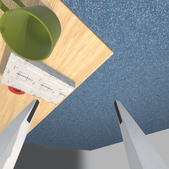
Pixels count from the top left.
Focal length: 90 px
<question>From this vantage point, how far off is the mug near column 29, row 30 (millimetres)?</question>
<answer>249 millimetres</answer>
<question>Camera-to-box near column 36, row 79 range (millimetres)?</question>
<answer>330 millimetres</answer>
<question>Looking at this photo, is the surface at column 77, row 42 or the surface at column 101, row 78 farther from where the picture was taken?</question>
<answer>the surface at column 101, row 78</answer>
